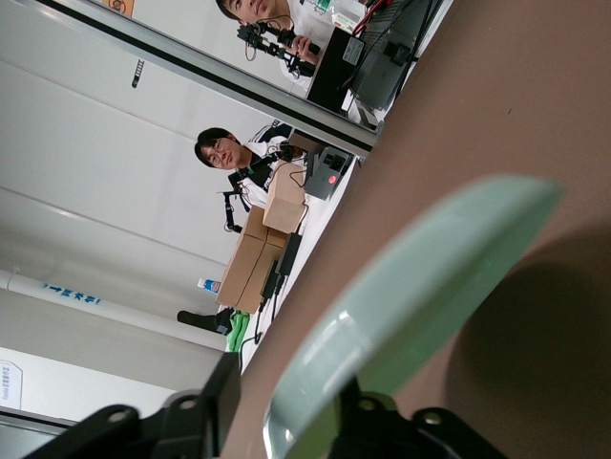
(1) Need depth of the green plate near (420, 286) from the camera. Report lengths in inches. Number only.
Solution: 5.3
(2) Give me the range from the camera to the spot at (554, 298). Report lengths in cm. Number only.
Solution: 19.5
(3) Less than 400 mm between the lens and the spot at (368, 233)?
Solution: no
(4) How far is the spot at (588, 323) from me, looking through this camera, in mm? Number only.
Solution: 174
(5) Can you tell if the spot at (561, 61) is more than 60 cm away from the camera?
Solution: no
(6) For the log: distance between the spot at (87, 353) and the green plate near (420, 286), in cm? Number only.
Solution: 311.2
